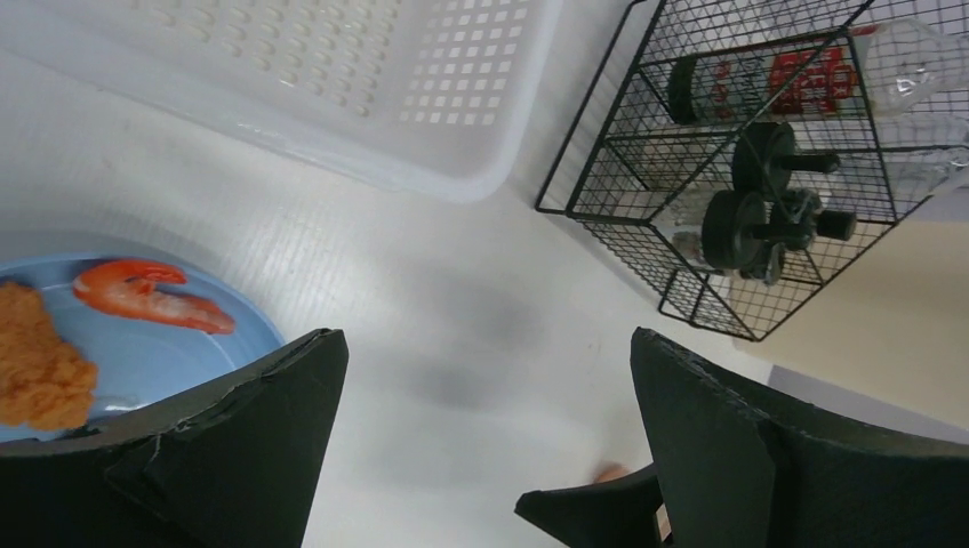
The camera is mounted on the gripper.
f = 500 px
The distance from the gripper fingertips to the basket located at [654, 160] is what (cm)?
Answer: 34.6 cm.
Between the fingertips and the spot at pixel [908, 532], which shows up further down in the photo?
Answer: The spot at pixel [908, 532].
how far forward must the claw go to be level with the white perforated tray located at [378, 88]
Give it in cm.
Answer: 22.2 cm.
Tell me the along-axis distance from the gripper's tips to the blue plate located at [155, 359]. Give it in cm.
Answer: 5.8 cm.
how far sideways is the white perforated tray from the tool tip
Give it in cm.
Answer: 7.3 cm to the left.
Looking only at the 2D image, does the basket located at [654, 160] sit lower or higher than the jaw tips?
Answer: Higher.
